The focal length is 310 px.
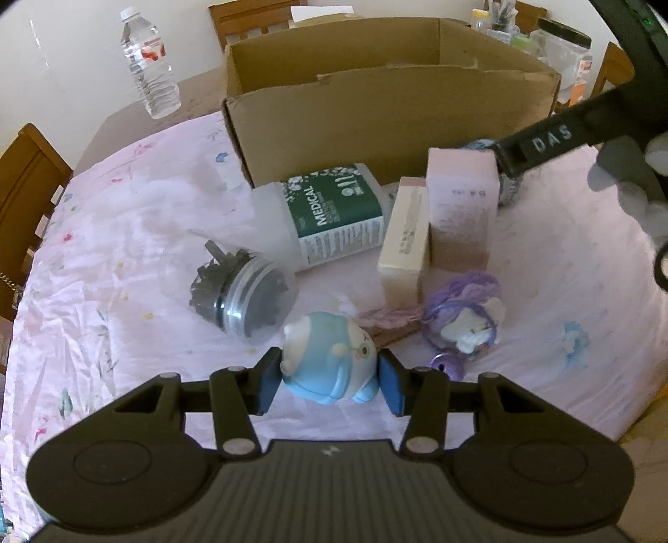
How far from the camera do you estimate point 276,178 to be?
0.706ft

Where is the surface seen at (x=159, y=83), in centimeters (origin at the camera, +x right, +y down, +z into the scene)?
(-27.3, -31.6, 36.7)

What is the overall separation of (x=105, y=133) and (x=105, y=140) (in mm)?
51

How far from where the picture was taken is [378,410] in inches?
6.17

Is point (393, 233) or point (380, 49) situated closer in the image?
point (393, 233)

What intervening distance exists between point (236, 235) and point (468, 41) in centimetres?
35.2

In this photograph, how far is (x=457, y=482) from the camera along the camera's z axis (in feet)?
0.154

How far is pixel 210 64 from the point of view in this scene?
3.245 feet

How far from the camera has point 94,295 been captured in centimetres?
21.7

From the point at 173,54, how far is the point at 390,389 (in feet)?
4.590

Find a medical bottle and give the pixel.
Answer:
(334,213)

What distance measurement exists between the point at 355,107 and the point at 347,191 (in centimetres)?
5.7

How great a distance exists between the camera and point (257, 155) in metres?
0.195

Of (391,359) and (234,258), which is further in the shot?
(234,258)

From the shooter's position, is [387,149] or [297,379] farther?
[387,149]

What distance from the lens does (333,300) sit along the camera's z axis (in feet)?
0.643

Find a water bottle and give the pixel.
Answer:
(148, 63)

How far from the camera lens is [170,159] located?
0.312 m

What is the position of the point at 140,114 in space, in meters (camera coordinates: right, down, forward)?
(-0.365, -0.321, 0.453)
